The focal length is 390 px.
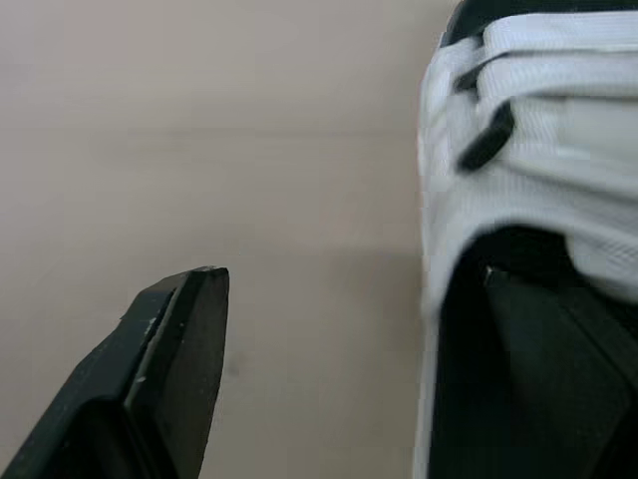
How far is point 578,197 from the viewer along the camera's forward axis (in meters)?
0.075

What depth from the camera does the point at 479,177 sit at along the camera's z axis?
85 mm

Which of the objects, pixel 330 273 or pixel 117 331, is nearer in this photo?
pixel 117 331

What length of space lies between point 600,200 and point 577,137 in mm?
14

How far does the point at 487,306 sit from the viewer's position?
3.37 inches

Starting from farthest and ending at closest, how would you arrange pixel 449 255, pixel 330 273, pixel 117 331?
1. pixel 330 273
2. pixel 449 255
3. pixel 117 331

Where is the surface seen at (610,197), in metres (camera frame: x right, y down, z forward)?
(0.056, -0.008, 0.072)

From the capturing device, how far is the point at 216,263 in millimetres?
118

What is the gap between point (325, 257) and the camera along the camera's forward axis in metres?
0.118

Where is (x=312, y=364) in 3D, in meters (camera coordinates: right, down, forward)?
(-0.001, 0.029, 0.089)

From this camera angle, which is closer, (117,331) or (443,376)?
(117,331)

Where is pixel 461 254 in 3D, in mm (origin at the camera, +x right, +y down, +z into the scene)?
(32, 3, 85)

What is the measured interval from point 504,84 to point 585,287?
0.152 feet

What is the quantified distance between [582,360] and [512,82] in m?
0.059

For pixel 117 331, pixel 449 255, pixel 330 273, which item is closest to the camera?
pixel 117 331

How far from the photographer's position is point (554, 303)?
6.9 centimetres

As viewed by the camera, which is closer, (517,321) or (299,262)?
(517,321)

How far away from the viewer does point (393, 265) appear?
11.4 cm

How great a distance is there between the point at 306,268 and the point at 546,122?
0.233ft

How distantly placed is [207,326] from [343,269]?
0.158ft

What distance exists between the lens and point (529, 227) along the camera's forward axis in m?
0.079

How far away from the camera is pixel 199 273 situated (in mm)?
81

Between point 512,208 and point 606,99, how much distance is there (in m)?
0.030
